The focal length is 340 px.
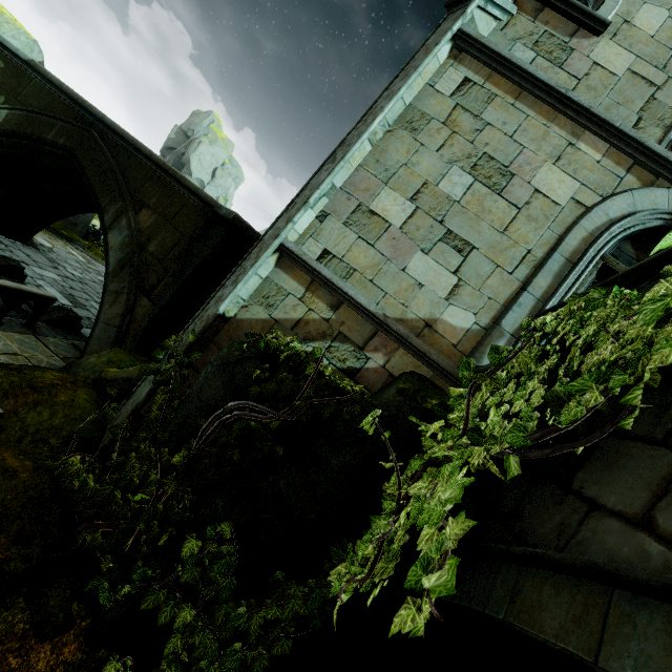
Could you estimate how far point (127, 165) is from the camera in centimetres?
834

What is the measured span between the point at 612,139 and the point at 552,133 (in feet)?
2.88

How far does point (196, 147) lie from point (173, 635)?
51420mm

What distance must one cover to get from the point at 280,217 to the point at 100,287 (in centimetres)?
1272

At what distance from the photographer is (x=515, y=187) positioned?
17.1 feet

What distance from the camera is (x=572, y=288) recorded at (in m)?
4.95

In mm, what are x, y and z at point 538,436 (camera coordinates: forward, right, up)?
(2035, 1224, -607)

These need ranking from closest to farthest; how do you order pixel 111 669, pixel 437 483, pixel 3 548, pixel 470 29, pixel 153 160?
pixel 437 483, pixel 111 669, pixel 3 548, pixel 470 29, pixel 153 160

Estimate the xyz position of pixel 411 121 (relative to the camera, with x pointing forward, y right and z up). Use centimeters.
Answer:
(543, 121, 347)

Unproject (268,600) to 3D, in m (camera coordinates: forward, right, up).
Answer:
(3.49, -0.70, -2.74)

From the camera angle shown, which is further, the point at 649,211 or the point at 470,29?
the point at 470,29

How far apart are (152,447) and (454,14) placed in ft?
27.0

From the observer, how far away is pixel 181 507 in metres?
4.05

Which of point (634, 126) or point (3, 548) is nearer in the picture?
point (3, 548)

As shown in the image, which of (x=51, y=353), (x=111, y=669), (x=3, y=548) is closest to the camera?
(x=111, y=669)

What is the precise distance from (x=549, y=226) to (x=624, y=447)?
4.31m

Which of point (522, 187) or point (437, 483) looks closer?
point (437, 483)

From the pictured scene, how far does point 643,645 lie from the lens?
1149mm

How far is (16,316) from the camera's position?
8102 mm

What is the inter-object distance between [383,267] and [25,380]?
5.34m

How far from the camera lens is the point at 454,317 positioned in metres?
5.04

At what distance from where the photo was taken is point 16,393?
448 centimetres

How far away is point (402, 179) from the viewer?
5.33 metres
